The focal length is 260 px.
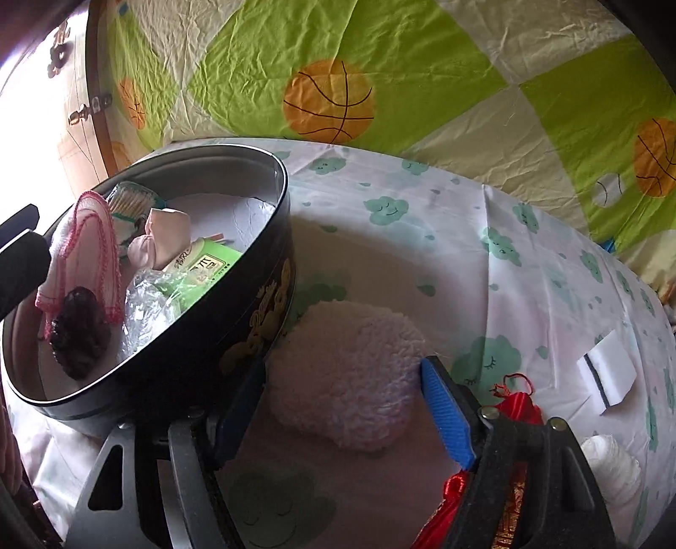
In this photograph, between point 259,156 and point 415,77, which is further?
point 415,77

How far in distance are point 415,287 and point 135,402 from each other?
18.1cm

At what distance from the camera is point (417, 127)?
0.303m

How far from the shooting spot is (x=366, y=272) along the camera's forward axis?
19.2 cm

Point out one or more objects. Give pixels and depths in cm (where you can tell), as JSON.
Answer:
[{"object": "red drawstring pouch", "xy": [515, 400], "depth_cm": 9.8}, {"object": "counter", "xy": [527, 270], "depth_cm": 20.3}, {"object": "white sponge", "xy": [609, 372]}]

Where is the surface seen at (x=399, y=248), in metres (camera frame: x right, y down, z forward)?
(0.049, -0.035, 0.211)

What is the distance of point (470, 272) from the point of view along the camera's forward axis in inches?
7.78

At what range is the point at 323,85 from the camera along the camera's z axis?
28.5 centimetres

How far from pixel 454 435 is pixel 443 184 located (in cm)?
32.1

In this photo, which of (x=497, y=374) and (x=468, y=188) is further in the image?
(x=468, y=188)

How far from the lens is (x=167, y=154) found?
20.4 cm

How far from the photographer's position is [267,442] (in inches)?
4.32

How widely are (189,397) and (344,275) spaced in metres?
0.131

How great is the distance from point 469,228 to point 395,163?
0.541 feet

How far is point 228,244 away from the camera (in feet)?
0.645

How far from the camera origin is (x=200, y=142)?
1.412ft

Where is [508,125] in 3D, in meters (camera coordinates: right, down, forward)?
(0.228, -0.225, 0.244)

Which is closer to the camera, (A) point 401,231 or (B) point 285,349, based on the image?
(B) point 285,349
